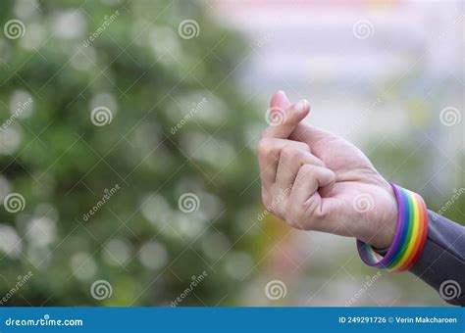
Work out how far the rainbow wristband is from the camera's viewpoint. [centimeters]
78.5 centimeters
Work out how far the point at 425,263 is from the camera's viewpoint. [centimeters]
78.6 centimeters
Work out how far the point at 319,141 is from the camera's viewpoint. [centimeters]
82.7 centimeters
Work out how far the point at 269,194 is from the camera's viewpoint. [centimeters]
81.3 centimeters
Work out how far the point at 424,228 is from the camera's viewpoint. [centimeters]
78.5 centimeters
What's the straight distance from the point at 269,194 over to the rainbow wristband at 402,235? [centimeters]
10.4 centimeters
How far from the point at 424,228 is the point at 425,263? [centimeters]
2.6 centimeters
